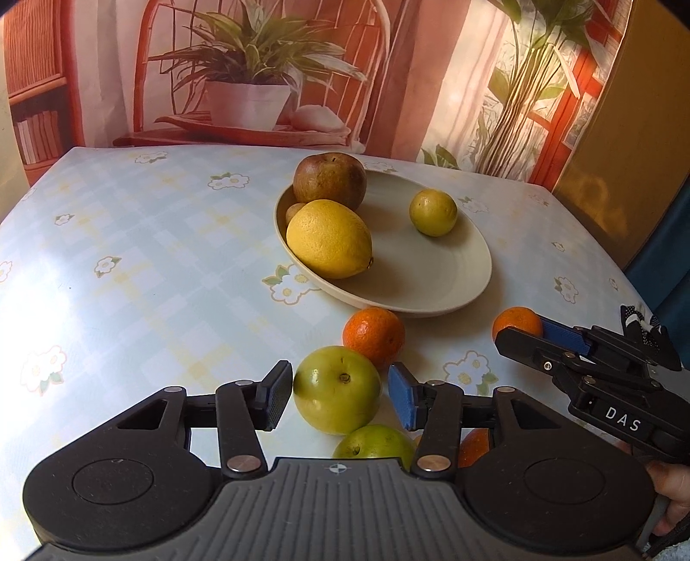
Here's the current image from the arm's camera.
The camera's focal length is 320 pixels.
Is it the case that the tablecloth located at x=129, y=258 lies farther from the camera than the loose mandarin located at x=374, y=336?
Yes.
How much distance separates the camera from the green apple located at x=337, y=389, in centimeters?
15.1 centimeters.
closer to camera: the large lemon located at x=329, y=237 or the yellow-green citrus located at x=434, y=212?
The large lemon.
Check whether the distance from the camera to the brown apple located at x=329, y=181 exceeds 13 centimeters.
Yes.
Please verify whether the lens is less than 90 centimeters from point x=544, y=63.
Yes.
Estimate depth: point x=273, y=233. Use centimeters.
27.9 centimeters.
